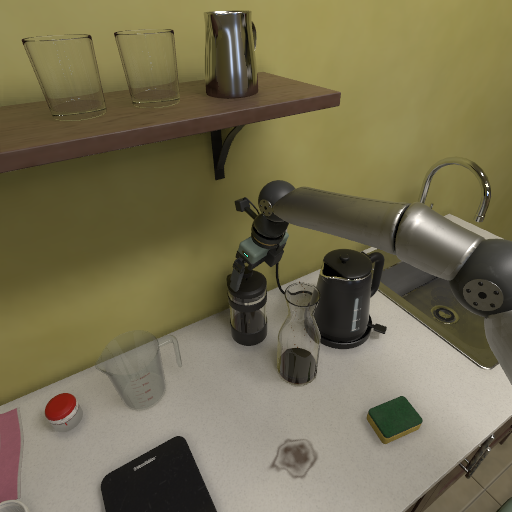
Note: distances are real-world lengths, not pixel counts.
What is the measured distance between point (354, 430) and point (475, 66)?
1108 mm

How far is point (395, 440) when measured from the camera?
0.73 meters

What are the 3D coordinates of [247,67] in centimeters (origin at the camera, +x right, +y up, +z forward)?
(-1.3, 28.4, 53.4)

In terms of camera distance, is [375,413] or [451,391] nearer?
[375,413]

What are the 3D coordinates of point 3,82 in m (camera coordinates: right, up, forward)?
(-0.382, 0.262, 0.536)

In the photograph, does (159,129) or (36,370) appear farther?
(36,370)

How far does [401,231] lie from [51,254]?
64.4 centimetres

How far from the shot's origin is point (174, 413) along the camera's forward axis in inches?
31.20

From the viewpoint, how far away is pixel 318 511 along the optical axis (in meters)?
0.64

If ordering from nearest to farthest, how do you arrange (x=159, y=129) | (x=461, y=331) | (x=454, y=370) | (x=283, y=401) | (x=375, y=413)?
(x=159, y=129), (x=375, y=413), (x=283, y=401), (x=454, y=370), (x=461, y=331)

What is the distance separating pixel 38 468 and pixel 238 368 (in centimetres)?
45.2

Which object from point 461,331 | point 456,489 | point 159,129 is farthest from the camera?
point 456,489

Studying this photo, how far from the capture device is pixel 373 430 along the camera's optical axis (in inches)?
29.58

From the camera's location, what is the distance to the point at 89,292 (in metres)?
0.79

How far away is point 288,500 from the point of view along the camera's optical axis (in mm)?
651

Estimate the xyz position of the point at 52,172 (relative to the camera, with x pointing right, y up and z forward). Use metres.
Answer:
(-0.363, 0.149, 0.632)

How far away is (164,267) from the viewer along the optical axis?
0.86m

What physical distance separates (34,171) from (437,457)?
93.0 cm

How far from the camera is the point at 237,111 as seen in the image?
1.624ft

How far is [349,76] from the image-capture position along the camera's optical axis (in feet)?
2.82

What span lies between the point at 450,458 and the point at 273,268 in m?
0.62

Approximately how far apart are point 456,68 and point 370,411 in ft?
3.26

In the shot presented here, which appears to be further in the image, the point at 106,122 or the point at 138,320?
the point at 138,320
